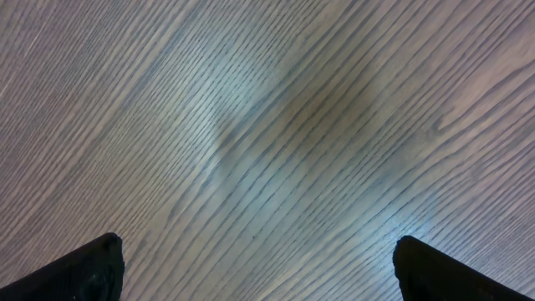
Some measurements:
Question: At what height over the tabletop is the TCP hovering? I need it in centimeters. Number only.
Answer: 13.7

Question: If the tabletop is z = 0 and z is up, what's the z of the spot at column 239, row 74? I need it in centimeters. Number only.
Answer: 0.0

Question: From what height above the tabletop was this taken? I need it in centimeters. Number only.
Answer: 22.3

